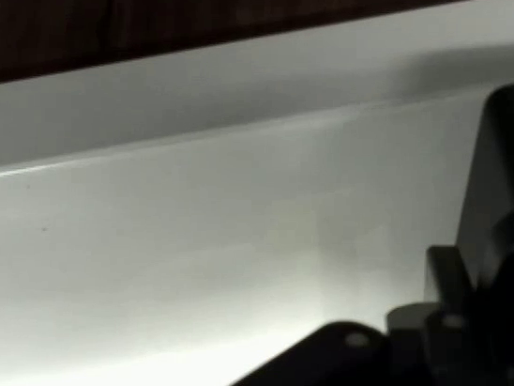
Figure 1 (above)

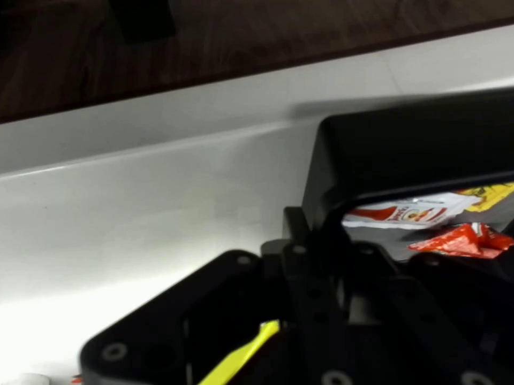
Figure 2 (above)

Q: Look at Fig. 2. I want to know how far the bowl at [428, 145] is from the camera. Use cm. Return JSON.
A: {"result_cm": 14.2}
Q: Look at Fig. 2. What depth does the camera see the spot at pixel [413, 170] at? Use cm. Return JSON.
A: {"result_cm": 13.2}
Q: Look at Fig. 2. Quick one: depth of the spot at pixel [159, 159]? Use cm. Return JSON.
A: {"result_cm": 18.8}
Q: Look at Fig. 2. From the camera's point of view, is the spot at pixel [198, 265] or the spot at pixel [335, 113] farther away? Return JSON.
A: {"result": "spot at pixel [198, 265]"}
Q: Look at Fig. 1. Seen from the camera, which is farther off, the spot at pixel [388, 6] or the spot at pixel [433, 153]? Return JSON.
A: {"result": "spot at pixel [388, 6]"}
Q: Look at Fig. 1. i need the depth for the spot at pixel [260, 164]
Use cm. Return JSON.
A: {"result_cm": 20.9}
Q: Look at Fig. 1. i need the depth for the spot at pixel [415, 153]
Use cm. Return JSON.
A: {"result_cm": 20.7}
